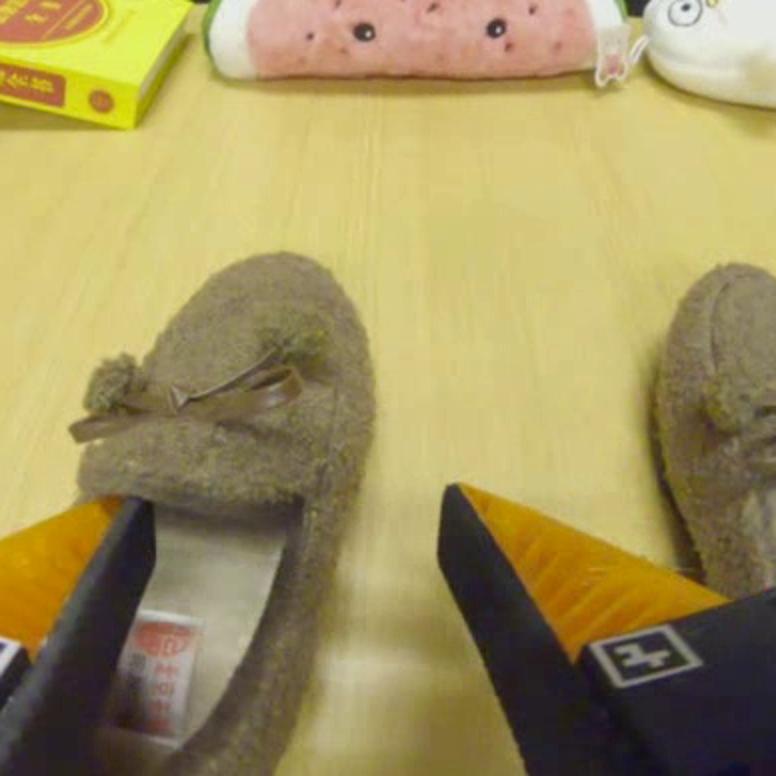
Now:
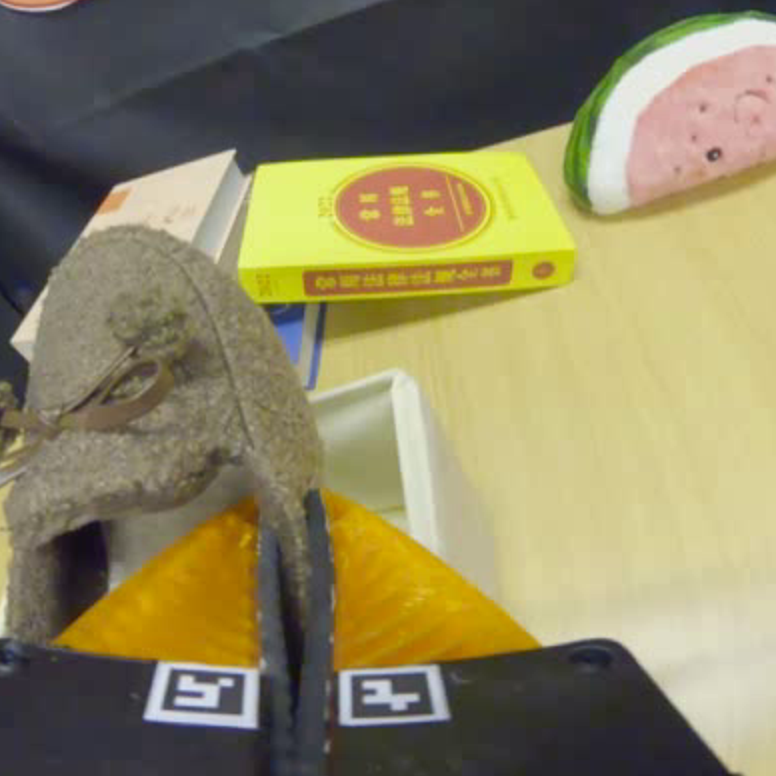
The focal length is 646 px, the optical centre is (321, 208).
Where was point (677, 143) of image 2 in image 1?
[314, 3]
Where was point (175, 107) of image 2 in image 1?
out of view
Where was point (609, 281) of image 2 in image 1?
[173, 139]
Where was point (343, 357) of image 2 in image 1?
out of view
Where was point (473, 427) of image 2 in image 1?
out of view
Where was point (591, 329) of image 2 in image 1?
[93, 174]
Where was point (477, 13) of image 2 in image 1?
out of view
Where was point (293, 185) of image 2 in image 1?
out of view
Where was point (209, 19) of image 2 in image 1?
out of view
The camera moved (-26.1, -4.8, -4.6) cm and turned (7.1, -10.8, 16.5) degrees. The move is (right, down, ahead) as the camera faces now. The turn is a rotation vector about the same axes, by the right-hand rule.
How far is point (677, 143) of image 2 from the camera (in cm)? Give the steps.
Same point in image 1: (314, 3)
Lens distortion: too large to triangulate
Depth ≈ 48.0 cm
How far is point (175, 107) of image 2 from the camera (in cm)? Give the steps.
Same point in image 1: out of view, so can't triangulate
Depth ≈ 83.5 cm
